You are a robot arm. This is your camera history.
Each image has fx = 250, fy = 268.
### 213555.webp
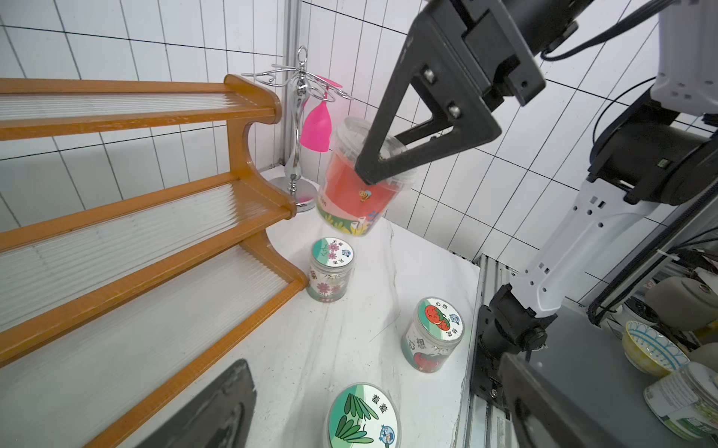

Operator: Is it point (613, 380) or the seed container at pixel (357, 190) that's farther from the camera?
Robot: point (613, 380)
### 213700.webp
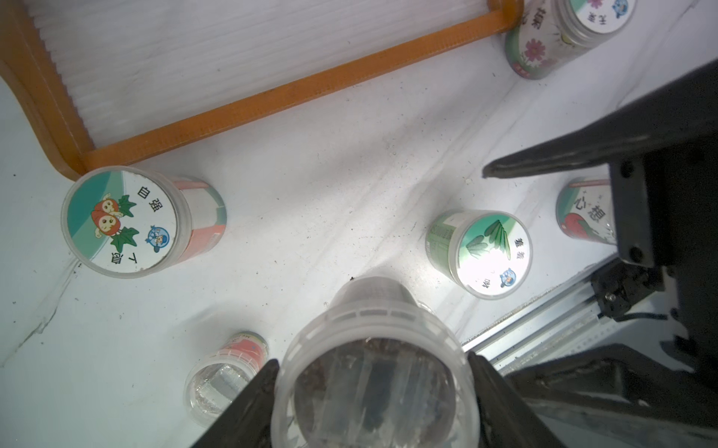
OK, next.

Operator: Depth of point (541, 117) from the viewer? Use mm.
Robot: 330 millimeters
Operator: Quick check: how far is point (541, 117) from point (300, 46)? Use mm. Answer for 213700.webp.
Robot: 309 millimeters
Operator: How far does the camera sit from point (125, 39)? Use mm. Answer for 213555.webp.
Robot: 424 millimeters
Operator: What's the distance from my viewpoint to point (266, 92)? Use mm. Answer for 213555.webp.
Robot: 339 millimeters
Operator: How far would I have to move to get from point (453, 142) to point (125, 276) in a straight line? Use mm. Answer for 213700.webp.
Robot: 345 millimeters
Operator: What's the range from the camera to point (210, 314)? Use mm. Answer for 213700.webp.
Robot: 290 millimeters
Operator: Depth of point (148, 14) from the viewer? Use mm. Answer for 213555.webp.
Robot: 438 millimeters
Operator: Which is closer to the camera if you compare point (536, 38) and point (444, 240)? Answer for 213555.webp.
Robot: point (536, 38)
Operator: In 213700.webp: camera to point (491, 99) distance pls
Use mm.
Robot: 317 millimeters
